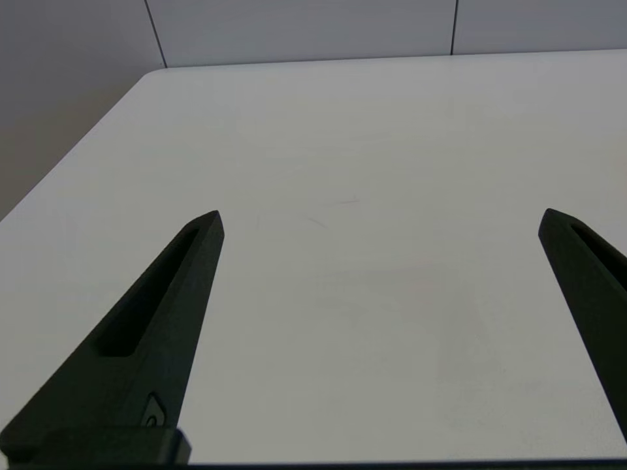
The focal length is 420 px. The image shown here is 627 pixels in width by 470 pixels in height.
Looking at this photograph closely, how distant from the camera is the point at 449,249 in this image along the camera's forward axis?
280 millimetres

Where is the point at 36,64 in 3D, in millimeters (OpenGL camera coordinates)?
(-391, 241, -639)

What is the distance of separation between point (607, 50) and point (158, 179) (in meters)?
0.61

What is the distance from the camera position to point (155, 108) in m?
0.52

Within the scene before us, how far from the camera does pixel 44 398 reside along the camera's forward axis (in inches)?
2.71

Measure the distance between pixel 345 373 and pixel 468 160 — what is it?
23.4 centimetres

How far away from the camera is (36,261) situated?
12.51 inches

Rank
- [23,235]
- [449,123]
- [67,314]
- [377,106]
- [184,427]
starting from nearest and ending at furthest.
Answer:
[184,427] → [67,314] → [23,235] → [449,123] → [377,106]

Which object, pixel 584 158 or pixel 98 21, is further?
pixel 98 21

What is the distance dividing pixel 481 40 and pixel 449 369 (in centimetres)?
51.3

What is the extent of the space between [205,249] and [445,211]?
0.24m

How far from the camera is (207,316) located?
0.26 metres

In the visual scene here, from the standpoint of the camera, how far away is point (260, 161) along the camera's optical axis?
394 mm

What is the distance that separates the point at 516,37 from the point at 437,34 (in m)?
0.11

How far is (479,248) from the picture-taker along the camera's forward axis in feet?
0.91

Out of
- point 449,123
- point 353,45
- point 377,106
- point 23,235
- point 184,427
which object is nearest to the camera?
point 184,427

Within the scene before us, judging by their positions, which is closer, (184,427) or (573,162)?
(184,427)

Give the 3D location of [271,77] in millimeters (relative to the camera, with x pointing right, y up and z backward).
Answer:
(-54, 206, -562)

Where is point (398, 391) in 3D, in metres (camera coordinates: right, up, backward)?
(0.043, -0.078, -0.206)

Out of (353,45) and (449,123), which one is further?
(353,45)

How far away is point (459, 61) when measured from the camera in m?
0.55

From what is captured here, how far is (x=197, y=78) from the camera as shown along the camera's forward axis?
583 millimetres
